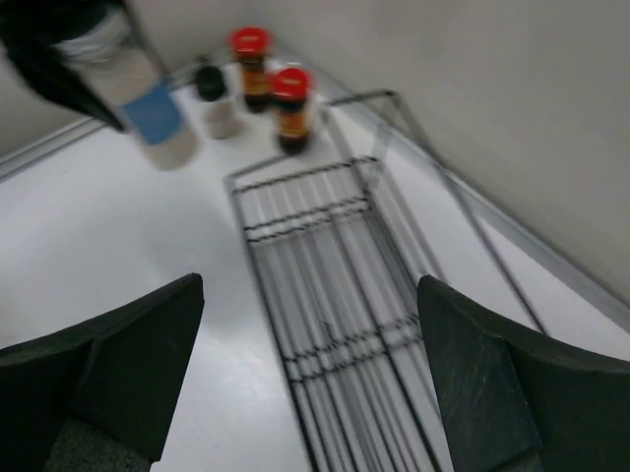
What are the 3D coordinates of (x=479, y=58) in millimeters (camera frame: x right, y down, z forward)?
(207, -232, 508)

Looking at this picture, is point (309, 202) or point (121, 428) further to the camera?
point (309, 202)

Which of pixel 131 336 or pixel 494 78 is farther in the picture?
pixel 494 78

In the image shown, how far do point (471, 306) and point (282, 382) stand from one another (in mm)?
436

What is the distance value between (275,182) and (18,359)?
0.596m

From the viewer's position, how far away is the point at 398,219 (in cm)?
62.6

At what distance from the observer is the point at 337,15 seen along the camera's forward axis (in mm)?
660

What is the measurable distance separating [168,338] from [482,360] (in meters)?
0.089

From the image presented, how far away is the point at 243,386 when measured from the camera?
49.3cm

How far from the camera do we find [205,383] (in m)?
0.493

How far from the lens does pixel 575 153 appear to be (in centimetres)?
49.0

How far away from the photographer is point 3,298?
0.543 meters

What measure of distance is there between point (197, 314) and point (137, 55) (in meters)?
0.278

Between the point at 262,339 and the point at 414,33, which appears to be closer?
the point at 262,339

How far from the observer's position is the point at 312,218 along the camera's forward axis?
24.50 inches

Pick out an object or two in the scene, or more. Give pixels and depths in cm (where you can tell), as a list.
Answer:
- wire rack (335, 256)
- black cap (210, 93): 61.9 cm

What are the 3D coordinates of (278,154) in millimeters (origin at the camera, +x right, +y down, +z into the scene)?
(-81, -139, 687)

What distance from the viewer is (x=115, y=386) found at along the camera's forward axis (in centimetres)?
8.9
